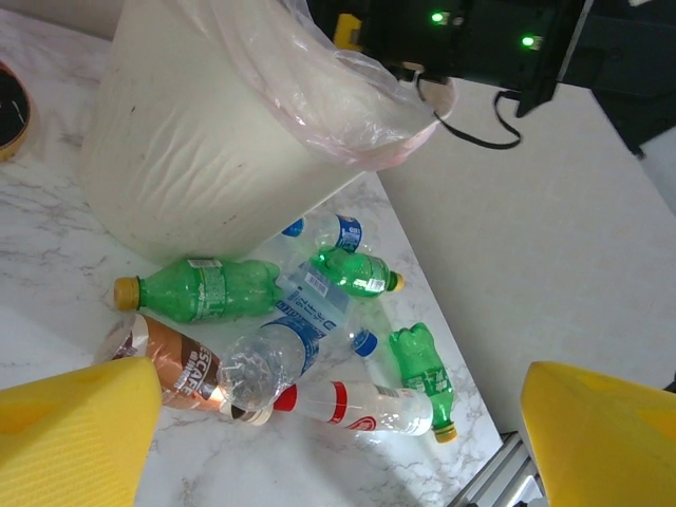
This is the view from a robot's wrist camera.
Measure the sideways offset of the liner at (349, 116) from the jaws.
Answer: Right: 0.003 m
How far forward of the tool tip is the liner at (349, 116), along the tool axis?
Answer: 0.190 m
